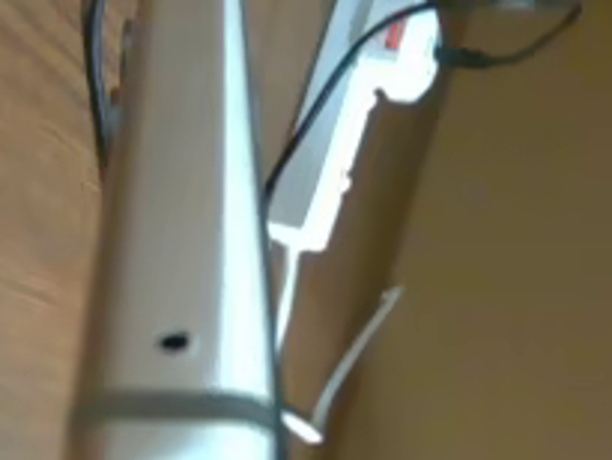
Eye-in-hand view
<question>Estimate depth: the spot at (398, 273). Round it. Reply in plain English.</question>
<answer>It's about 0.97m away.</answer>
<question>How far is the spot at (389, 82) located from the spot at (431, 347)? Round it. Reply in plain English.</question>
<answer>My estimate is 0.42m.</answer>
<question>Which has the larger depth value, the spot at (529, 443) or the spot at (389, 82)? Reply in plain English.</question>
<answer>the spot at (529, 443)</answer>
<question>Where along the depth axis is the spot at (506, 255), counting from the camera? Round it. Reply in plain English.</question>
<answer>The spot at (506, 255) sits about 0.95m away.</answer>
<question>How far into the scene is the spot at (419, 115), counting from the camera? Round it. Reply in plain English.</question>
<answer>Maybe 0.90m.</answer>
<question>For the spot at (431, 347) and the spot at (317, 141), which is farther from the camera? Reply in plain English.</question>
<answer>The spot at (431, 347) is further.</answer>
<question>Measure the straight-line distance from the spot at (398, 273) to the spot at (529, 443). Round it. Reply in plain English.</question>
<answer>Close to 0.20m.</answer>
